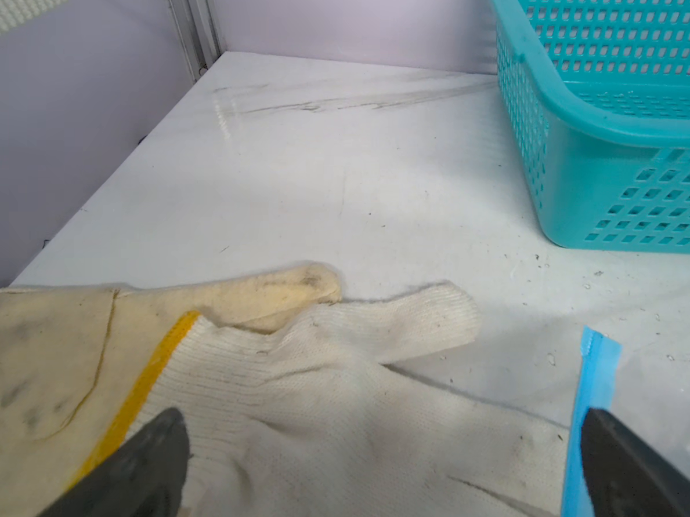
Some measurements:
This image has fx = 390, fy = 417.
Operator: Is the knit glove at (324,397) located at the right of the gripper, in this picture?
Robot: no
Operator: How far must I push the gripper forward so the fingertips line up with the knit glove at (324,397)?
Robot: approximately 5.1 cm
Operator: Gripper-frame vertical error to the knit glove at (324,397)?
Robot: down 4.8 cm
